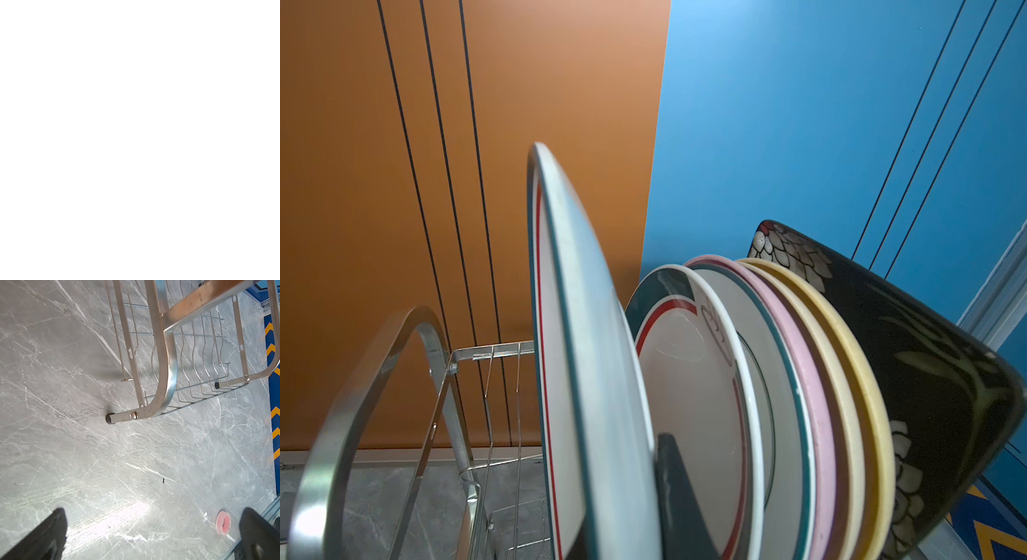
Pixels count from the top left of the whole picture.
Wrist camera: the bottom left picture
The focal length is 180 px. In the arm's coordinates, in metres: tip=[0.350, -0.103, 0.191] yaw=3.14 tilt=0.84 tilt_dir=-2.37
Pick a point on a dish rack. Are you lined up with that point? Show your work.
Dish rack: at (162, 351)
Spot straight below the gripper: (66, 468)
Error right in the picture ~ 0.036 m
Error up in the picture ~ 0.106 m
Picture right, in the arm's axes = (cos(yaw), sin(yaw)) = (cos(3.14), sin(3.14)) = (-1.000, 0.002)
Picture up, in the arm's axes = (-sin(yaw), cos(yaw)) = (-0.002, -1.000)
Move = error right * picture right + error up * picture up = 0.036 * (-1.000, 0.002) + 0.106 * (-0.002, -1.000) = (-0.036, -0.106) m
Target = tip + move = (0.350, -0.103) + (-0.036, -0.106) = (0.314, -0.209) m
Length of the move = sqrt((-0.036)**2 + (-0.106)**2) = 0.112 m
Lined up (within 0.02 m)? 0.112 >= 0.02, so no
